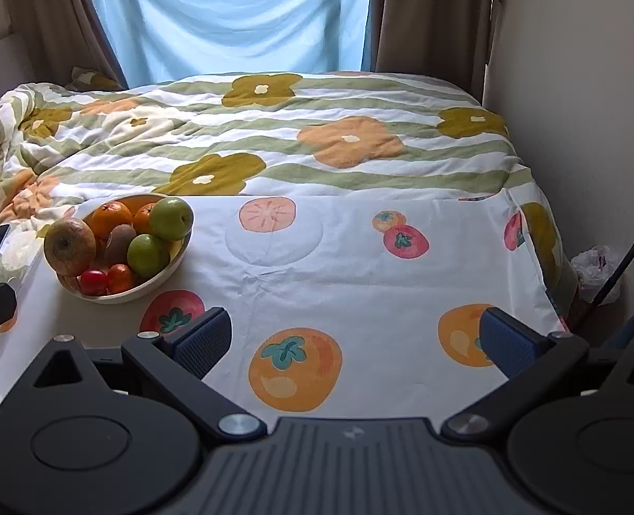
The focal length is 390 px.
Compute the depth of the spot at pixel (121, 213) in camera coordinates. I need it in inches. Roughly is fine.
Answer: The camera is 19 inches from the spot at pixel (121, 213).
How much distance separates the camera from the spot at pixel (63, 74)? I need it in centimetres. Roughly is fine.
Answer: 148 centimetres from the camera.
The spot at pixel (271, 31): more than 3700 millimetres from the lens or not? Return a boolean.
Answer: false
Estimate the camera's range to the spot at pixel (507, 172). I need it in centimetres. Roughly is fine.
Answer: It's roughly 87 centimetres from the lens.
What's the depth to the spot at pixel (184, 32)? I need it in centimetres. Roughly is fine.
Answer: I'd estimate 149 centimetres.
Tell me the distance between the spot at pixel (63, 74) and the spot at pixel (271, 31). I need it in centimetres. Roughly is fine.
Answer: Roughly 108 centimetres.
